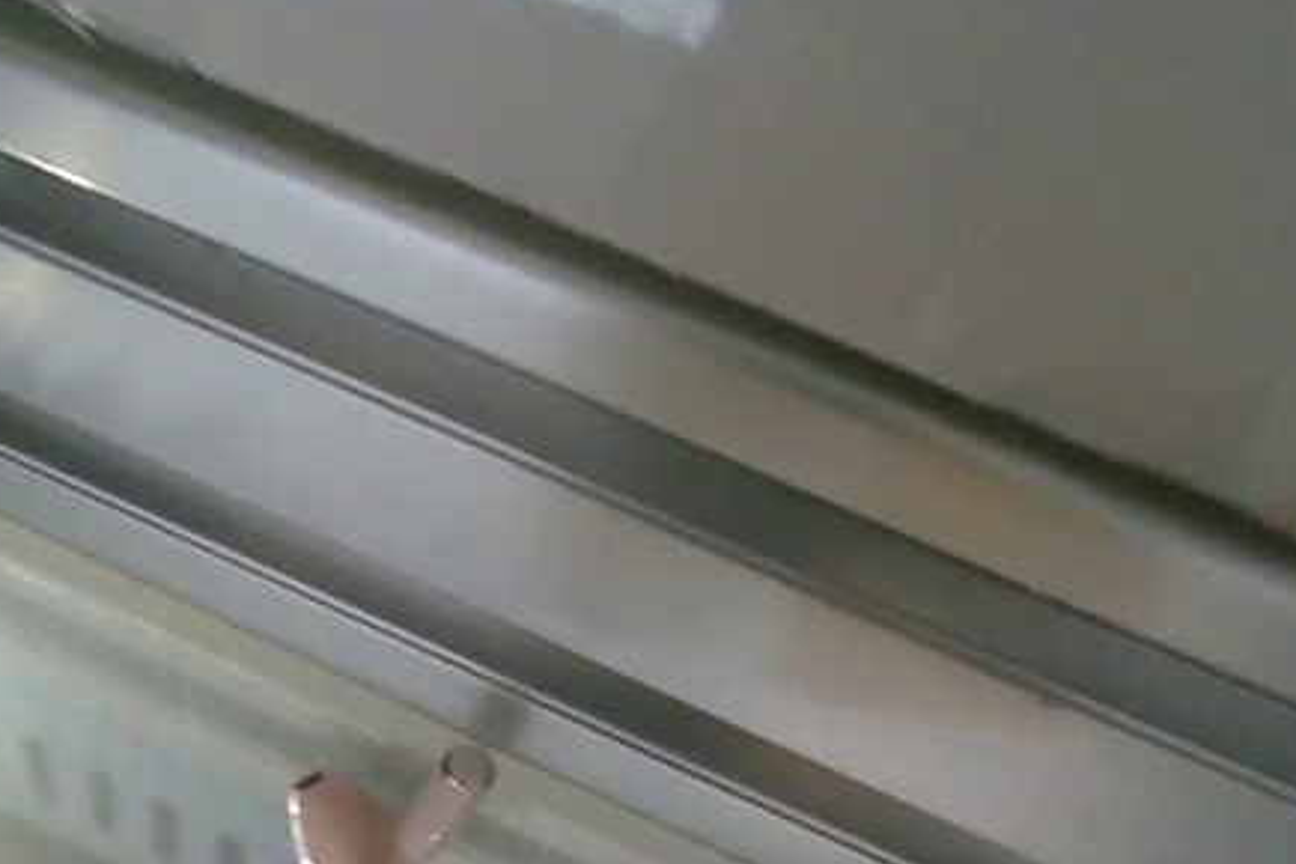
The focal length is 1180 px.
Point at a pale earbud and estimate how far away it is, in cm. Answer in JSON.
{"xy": [370, 817], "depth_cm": 14.0}
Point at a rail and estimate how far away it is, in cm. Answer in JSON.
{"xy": [975, 773], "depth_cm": 10.8}
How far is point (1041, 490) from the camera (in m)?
0.088
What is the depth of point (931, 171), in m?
0.077
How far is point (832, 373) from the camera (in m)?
0.089
